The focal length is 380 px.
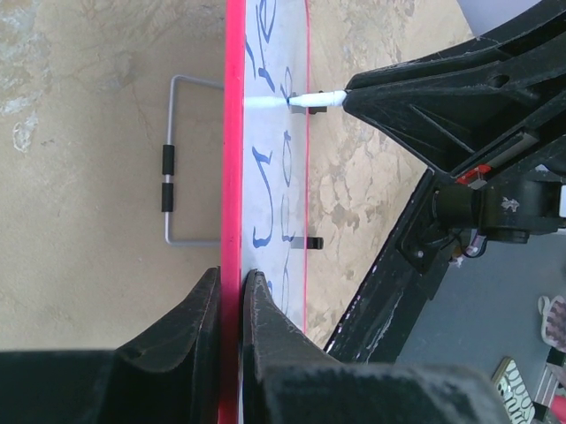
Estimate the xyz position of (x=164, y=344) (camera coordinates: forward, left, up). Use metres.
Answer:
(0.075, 0.024, -0.027)

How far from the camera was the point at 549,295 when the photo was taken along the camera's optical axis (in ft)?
2.535

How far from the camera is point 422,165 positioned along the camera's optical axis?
0.553 metres

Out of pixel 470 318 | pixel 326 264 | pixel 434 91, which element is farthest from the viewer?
pixel 470 318

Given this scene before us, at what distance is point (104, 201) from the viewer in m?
0.306

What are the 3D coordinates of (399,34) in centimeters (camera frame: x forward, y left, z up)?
(52.2, -15.5, 23.9)

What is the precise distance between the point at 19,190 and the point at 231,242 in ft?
0.770

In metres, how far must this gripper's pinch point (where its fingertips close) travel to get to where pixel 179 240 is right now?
0.212

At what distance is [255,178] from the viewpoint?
0.480 ft

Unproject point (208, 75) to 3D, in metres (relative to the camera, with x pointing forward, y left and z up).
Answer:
(0.360, 0.072, 0.131)

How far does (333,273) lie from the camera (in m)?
0.458

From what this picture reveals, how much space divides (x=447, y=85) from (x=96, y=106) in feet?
0.849

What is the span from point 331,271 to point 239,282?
343 mm

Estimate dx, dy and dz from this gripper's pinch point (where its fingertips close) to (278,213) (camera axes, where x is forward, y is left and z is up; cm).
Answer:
(5.7, -1.6, 2.5)

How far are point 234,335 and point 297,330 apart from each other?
0.033m

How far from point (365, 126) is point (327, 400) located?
0.481m

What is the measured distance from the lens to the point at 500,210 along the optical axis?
447 mm

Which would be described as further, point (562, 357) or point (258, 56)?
point (562, 357)

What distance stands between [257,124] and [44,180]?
217mm

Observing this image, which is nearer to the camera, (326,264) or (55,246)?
(55,246)

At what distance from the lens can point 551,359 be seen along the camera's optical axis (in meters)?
0.775

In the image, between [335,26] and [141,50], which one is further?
[335,26]

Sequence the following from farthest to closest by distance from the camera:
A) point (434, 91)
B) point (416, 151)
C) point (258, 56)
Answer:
point (416, 151) → point (434, 91) → point (258, 56)

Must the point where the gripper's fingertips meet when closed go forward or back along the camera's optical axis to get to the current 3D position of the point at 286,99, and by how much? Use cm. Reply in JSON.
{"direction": "forward", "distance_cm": 8.6}

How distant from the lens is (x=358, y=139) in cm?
47.9

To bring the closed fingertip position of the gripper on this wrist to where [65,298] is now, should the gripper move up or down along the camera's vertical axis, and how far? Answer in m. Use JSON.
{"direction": "down", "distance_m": 0.043}

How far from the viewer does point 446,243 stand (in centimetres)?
56.4
